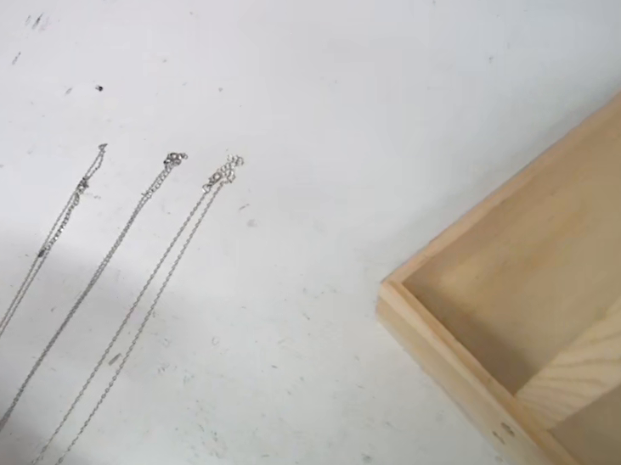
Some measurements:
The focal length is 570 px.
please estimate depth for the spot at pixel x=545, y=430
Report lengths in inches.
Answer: 9.5 inches.
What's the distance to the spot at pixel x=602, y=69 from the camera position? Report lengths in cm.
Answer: 37.7 centimeters.
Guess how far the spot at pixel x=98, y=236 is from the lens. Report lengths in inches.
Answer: 13.2 inches.
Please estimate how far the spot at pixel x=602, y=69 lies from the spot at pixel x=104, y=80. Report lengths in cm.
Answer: 30.7 centimeters.
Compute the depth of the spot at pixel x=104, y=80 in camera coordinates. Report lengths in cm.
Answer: 39.7 centimeters.
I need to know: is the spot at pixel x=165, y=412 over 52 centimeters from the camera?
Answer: No.
